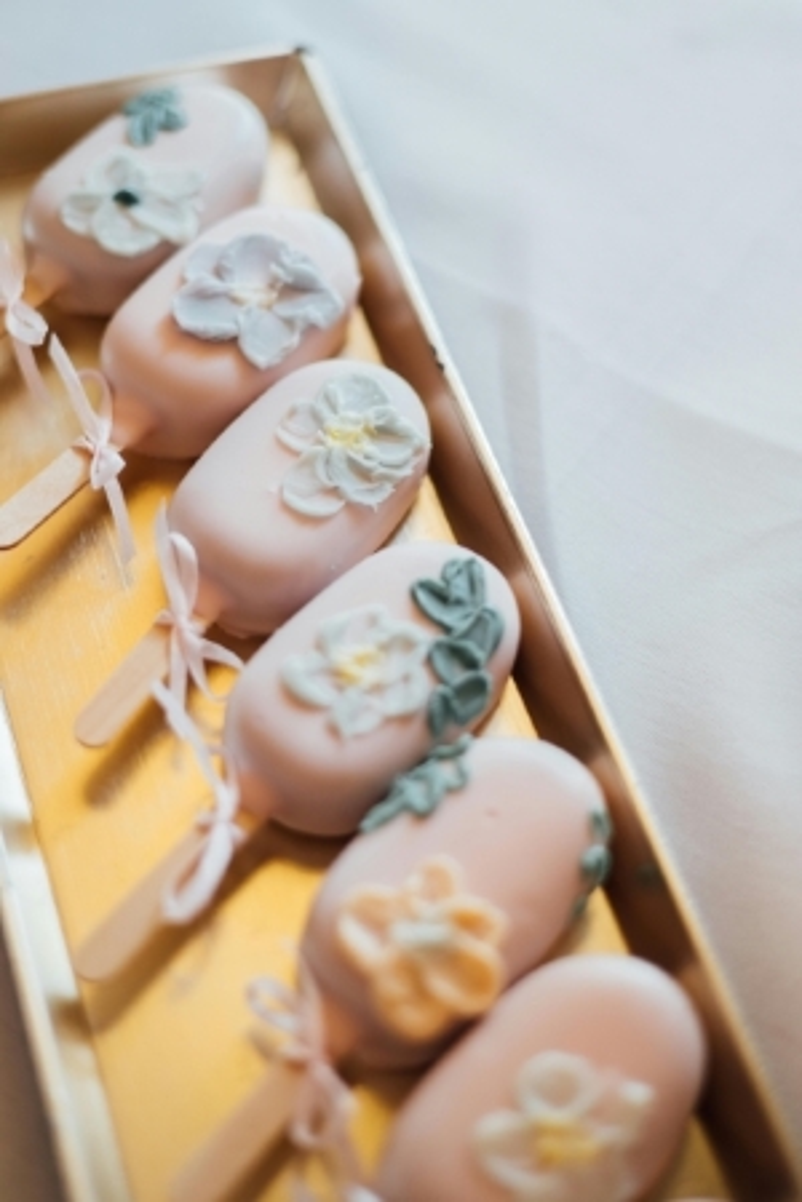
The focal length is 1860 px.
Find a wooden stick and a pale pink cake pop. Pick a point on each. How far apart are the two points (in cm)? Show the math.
Wooden stick: at (143, 909), depth ≈ 35.0 cm
Pale pink cake pop: at (332, 719), depth ≈ 34.9 cm
Offset in the image plane ≈ 5.1 cm
Depth offset = 35.0 - 34.9 = 0.1 cm
Distance = sqrt(offset in the image plane^2 + depth offset^2) = sqrt(5.1^2 + 0.1^2) = 5.1 cm
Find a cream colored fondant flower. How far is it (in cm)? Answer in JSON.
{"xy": [423, 949], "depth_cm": 32.3}
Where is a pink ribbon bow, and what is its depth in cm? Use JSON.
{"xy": [209, 821], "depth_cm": 35.5}
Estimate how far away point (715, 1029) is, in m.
0.329
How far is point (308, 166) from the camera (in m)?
0.461
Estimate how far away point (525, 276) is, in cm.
45.7
